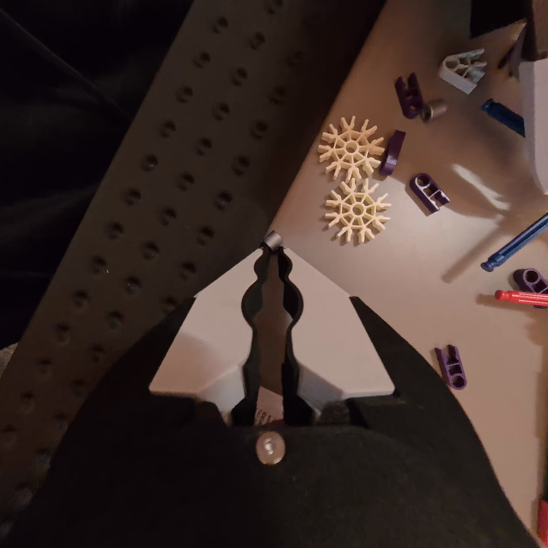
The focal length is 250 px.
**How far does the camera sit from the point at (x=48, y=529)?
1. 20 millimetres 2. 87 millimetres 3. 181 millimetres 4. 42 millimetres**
4

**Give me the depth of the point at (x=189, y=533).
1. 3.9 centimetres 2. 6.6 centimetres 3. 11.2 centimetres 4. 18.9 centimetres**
1

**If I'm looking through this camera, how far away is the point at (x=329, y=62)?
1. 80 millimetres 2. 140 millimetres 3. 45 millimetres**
2

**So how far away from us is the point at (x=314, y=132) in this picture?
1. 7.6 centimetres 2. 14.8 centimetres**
2

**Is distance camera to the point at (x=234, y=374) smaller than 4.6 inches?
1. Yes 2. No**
1

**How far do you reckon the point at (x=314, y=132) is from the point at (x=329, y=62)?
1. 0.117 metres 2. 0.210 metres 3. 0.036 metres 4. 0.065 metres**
3

